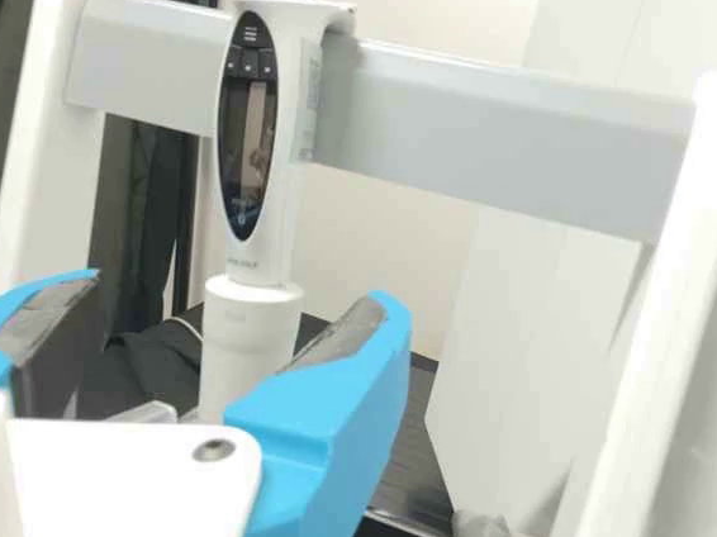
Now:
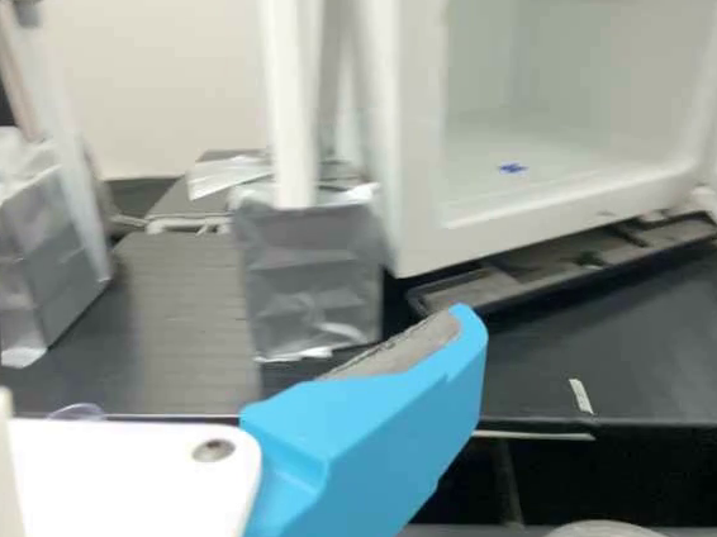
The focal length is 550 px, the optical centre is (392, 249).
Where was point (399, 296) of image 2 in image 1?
out of view
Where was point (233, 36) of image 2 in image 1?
[419, 198]
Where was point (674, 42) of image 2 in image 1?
out of view
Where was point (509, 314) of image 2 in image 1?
out of view
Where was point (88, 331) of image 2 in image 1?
out of view
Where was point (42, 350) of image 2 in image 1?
out of view
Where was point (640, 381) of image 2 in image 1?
out of view
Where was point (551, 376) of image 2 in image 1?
out of view
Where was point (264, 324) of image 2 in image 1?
out of view
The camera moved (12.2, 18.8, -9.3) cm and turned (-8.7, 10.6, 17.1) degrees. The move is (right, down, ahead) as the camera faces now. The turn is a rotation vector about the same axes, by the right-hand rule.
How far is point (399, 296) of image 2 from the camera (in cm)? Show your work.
In image 1: out of view, so can't triangulate
Depth by eye ≈ 43.8 cm
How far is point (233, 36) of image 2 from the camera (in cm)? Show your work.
In image 1: (419, 198)
Lens distortion: small
With the camera's turn undone = (419, 198) rotated by (8.7, -10.6, -17.1) degrees = (288, 121)
Shift in y = 121 − 36 = 85 px
Pixels from centre = 121 − 249 = -128 px
Depth = (focal length × move down − pixels from centre × move ahead) ÷ shift = (550 × 18.8 − (-128) × (-9.3)) ÷ 85 = (10340 − 1190.4) ÷ 85 = 9149.6 ÷ 85 = 107.6 cm
